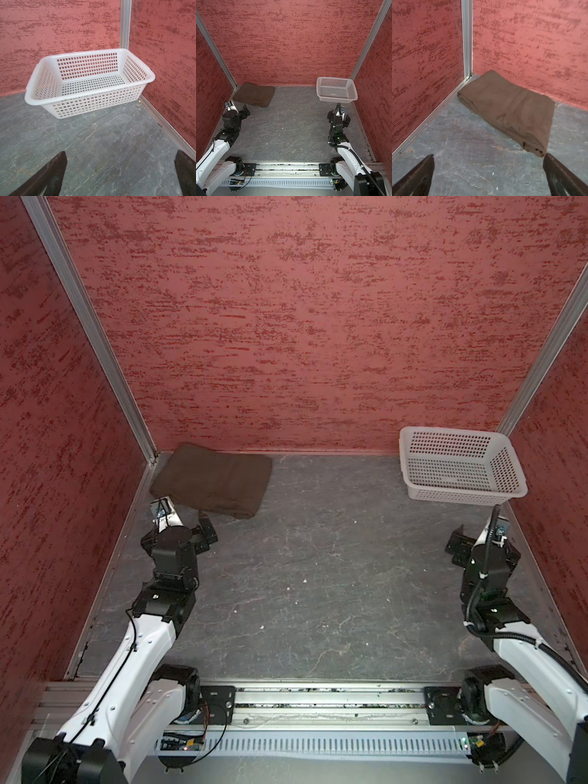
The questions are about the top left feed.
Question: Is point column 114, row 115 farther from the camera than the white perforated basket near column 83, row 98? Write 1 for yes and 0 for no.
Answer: 1

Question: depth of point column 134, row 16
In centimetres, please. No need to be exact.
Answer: 41 cm, roughly.

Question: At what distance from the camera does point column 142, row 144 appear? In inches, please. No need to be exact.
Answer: 11 in, roughly.

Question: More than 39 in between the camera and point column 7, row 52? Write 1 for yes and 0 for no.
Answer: 0

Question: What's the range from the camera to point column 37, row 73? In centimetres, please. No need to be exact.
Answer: Looks like 37 cm.

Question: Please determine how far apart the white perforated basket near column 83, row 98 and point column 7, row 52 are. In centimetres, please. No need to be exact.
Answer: Somewhere around 32 cm.

